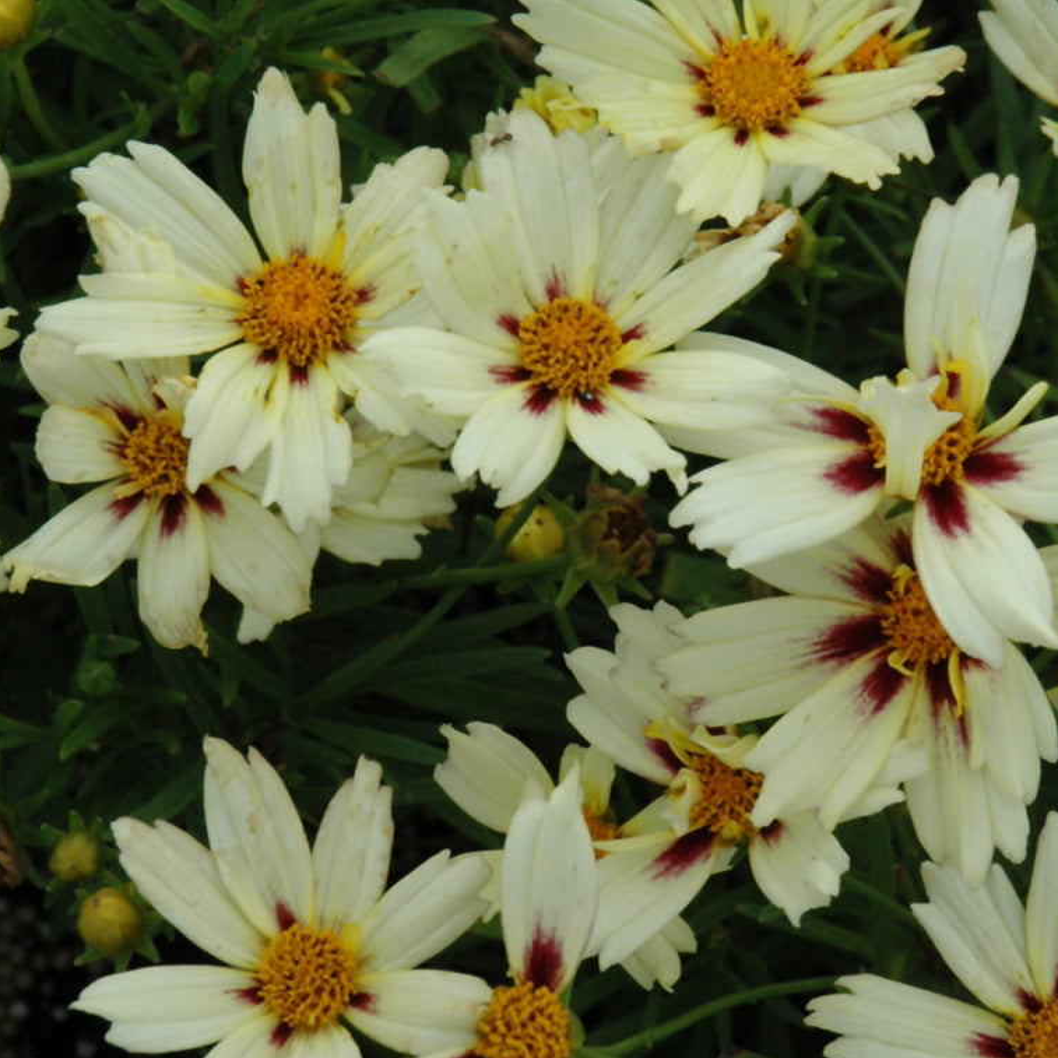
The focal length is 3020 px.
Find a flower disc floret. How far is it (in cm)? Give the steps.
Location: (298, 309)
Edge pixels: (245, 305), (355, 313)
Size in the image = √((355 − 245)² + (313 − 305)²) = 110 px
Real size ≈ 1.1 cm
Distance = focal length × real size / size in the image = 3020 × 1.1 / 110 = 30.2 cm
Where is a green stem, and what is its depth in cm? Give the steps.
Location: (709, 1012)
Edge pixels: (597, 1051), (832, 976)
Size in the image = √((832 − 597)² + (1051 − 976)²) = 247 px
Real size ≈ 2.5 cm
Distance = focal length × real size / size in the image = 3020 × 2.5 / 247 = 30.6 cm
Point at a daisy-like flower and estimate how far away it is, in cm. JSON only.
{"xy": [948, 447], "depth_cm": 29.2}
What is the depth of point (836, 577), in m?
0.300
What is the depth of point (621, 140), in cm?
31.2
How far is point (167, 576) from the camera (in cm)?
31.6
